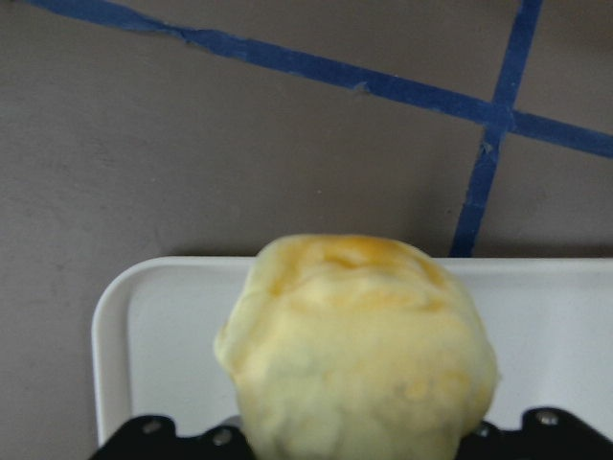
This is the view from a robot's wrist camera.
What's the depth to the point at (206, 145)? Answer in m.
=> Roughly 0.191 m from the viewpoint.
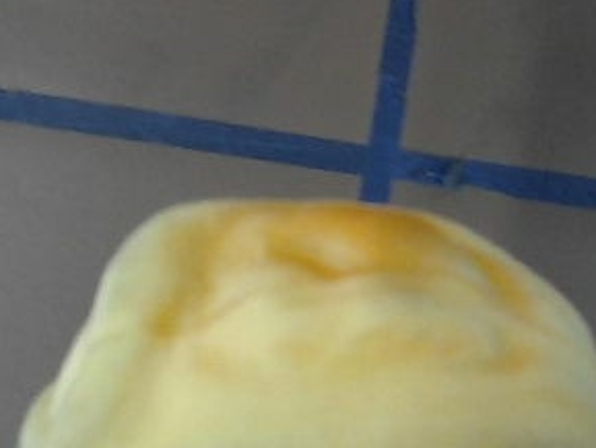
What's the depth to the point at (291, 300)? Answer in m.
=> Roughly 0.168 m from the viewpoint.
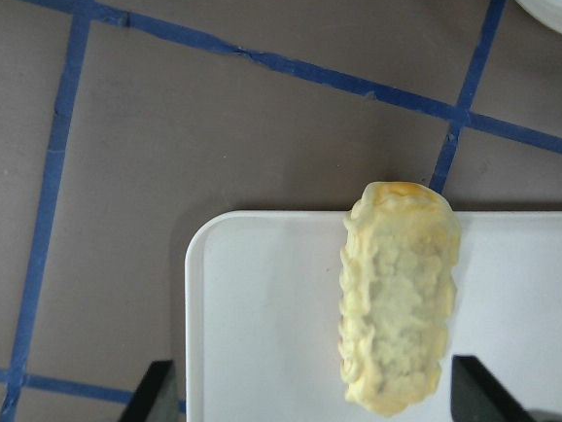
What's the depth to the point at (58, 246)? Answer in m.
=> Roughly 0.281 m from the viewpoint.
